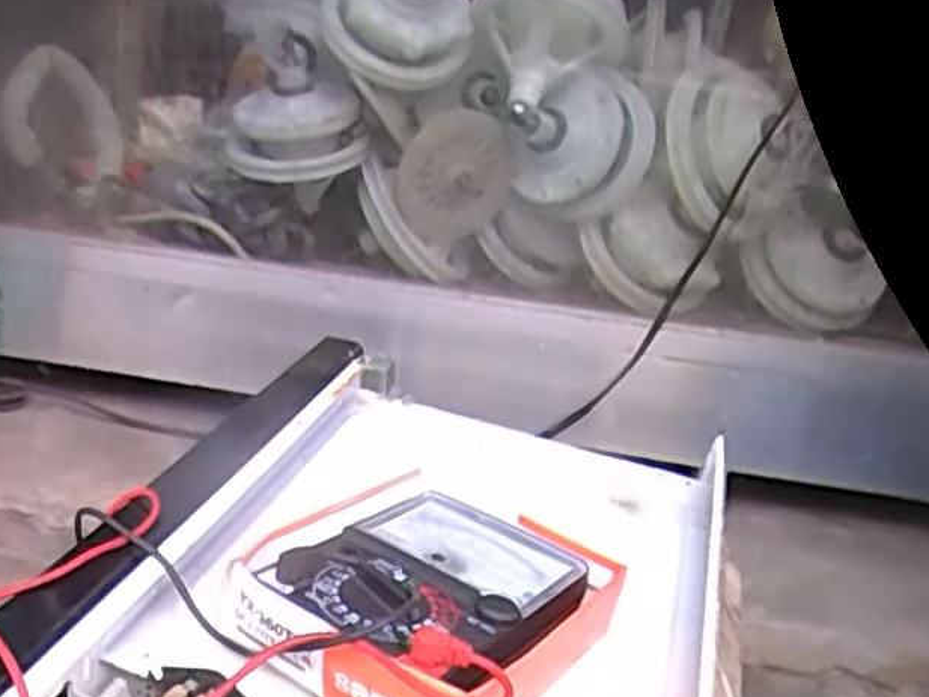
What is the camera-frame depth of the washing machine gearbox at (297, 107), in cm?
91.2
